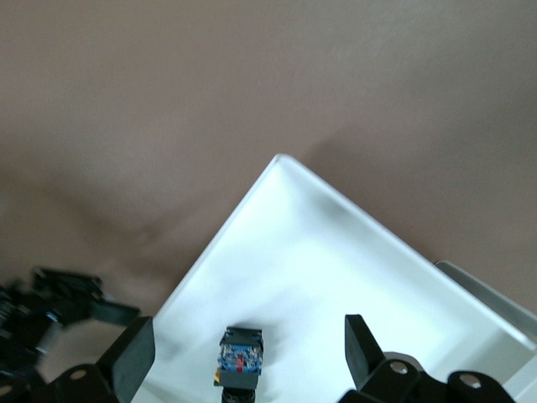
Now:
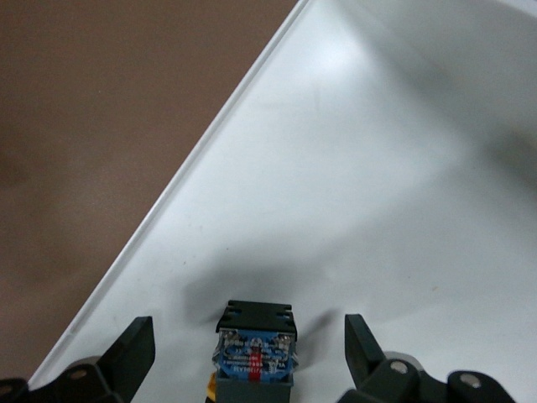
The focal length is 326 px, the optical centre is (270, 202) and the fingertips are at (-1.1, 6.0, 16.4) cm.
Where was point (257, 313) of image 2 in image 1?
[241, 335]
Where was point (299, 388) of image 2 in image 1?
[265, 377]
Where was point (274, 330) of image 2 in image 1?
[250, 345]
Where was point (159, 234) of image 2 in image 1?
[188, 290]
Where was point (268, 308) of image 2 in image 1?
[248, 332]
